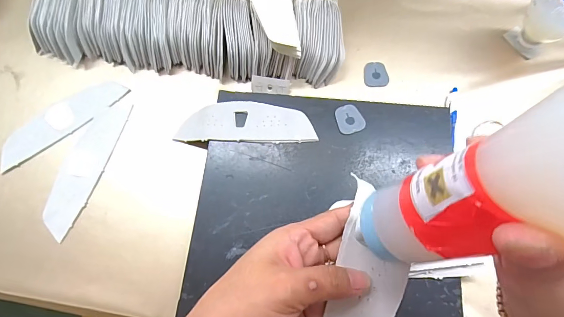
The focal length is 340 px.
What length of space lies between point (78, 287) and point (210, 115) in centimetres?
25.9

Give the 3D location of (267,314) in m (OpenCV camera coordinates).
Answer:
(-0.008, 0.087, 0.191)

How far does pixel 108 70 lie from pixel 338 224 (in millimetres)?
427

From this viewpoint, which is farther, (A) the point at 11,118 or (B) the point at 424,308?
(A) the point at 11,118

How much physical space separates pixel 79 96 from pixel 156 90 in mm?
110

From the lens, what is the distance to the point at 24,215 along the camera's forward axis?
435 millimetres

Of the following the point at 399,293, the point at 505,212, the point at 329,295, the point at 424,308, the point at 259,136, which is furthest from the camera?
the point at 259,136

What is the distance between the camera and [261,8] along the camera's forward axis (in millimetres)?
446

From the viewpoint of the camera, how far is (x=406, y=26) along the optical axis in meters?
0.501

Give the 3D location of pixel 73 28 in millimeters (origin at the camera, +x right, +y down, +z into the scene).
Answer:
(-289, -180, 472)

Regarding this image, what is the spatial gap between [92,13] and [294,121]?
32.1 centimetres

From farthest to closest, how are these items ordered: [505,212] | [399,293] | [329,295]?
[399,293] → [329,295] → [505,212]

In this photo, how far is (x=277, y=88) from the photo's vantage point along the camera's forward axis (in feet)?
1.541

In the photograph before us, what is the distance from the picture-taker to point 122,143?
457 mm

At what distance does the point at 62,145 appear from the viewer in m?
0.454

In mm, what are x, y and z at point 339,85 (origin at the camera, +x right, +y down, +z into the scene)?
(80, -103, 479)

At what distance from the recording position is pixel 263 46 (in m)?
0.450

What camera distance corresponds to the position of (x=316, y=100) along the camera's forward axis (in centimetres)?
44.5

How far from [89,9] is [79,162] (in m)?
0.212

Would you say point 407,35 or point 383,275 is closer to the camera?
point 383,275

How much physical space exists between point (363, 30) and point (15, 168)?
521 mm

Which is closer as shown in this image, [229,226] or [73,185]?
[229,226]

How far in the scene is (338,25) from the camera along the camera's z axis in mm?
454
